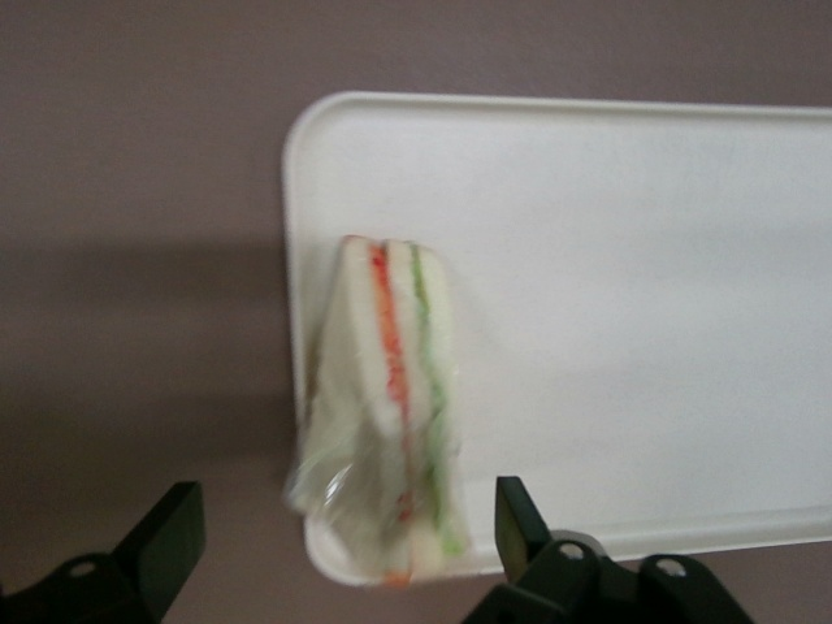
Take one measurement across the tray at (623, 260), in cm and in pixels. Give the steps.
Real span ~ 24.8 cm
Opposite edges: (557, 100), (557, 527)
Span in the image = 527 - 100 = 427 px
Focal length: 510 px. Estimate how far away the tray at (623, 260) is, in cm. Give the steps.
Depth = focal length * real span / span in the image = 510 * 24.8 / 427 = 29.6 cm
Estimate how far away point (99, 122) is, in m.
0.227
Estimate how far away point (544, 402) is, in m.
0.292
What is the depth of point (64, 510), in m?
0.271
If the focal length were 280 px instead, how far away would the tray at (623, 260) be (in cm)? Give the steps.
Depth = focal length * real span / span in the image = 280 * 24.8 / 427 = 16.3 cm
